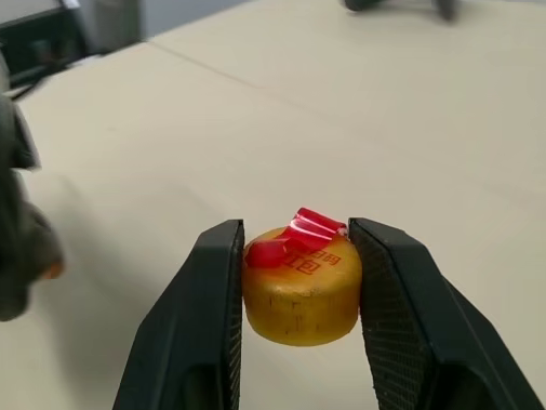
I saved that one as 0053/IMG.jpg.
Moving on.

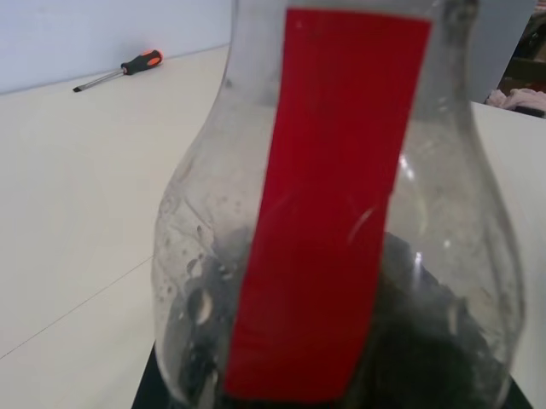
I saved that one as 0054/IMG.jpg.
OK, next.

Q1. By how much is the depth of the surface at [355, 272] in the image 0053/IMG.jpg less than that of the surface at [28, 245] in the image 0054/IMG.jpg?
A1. 17 centimetres.

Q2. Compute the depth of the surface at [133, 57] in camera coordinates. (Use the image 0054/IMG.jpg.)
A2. 61 centimetres.

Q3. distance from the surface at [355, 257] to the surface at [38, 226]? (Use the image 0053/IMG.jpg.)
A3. 13 centimetres.

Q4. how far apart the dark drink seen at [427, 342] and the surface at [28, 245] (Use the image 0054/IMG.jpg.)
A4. 30 centimetres.

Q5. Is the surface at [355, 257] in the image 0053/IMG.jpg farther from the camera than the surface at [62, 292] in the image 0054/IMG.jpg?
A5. No.

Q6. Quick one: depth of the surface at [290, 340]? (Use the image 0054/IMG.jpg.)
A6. 7 centimetres.

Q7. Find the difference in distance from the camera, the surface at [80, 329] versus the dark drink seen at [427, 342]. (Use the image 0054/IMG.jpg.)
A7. 15 centimetres.

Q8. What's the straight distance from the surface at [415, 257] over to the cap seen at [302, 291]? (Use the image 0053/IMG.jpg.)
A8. 2 centimetres.

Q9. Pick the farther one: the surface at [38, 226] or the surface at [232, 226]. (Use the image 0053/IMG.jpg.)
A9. The surface at [38, 226].

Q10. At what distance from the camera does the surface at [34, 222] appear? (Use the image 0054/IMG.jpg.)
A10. 28 centimetres.

